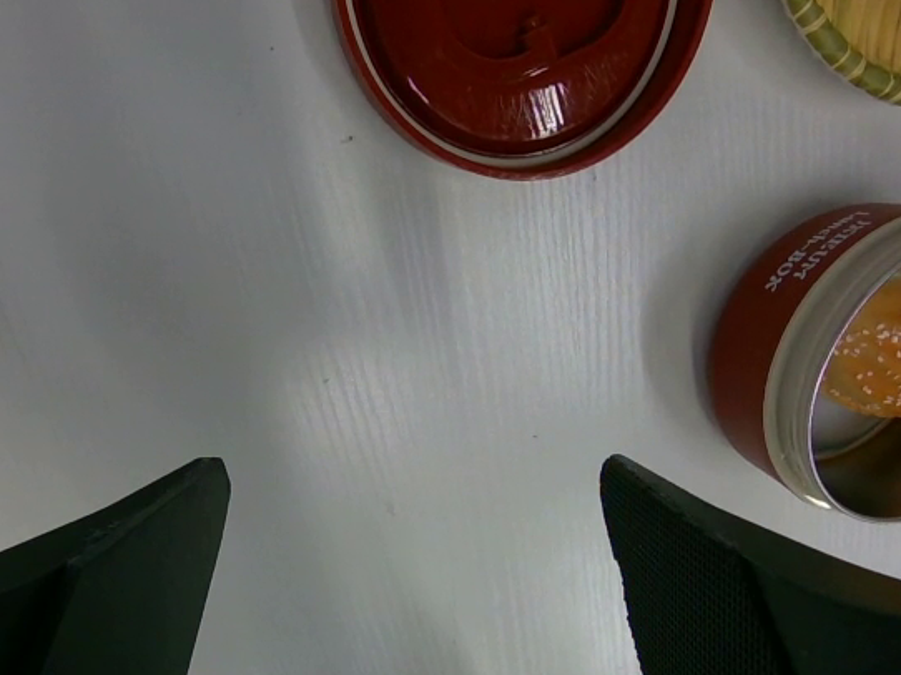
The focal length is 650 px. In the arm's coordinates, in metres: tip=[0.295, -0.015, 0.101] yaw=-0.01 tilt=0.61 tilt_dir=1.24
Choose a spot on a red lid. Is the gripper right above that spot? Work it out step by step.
Red lid: at (512, 82)
Going straight down, the gripper lands at: (358, 372)
Error right in the image ≈ 0.049 m
Error up in the image ≈ 0.094 m
Image right, in the arm's axes = (cos(yaw), sin(yaw)) = (cos(-0.01), sin(-0.01)) = (1.000, -0.010)
Image up, in the arm's axes = (-sin(yaw), cos(yaw)) = (0.010, 1.000)
Move = error right * image right + error up * image up = 0.049 * (1.000, -0.010) + 0.094 * (0.010, 1.000) = (0.050, 0.094) m
Goal = tip + move = (0.295, -0.015) + (0.050, 0.094) = (0.345, 0.079) m
Length of the move = sqrt(0.050^2 + 0.094^2) = 0.106 m
Lined up (within 0.02 m)? 0.106 >= 0.02, so no
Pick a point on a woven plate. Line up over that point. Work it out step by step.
Woven plate: at (870, 32)
Going straight down, the gripper lands at: (358, 372)
Error right in the image ≈ 0.171 m
Error up in the image ≈ 0.112 m
Image right, in the arm's axes = (cos(yaw), sin(yaw)) = (cos(-0.01), sin(-0.01)) = (1.000, -0.010)
Image up, in the arm's axes = (-sin(yaw), cos(yaw)) = (0.010, 1.000)
Move = error right * image right + error up * image up = 0.171 * (1.000, -0.010) + 0.112 * (0.010, 1.000) = (0.172, 0.110) m
Goal = tip + move = (0.295, -0.015) + (0.172, 0.110) = (0.467, 0.095) m
Length of the move = sqrt(0.172^2 + 0.110^2) = 0.204 m
Already lined up (within 0.02 m)? 0.204 >= 0.02, so no
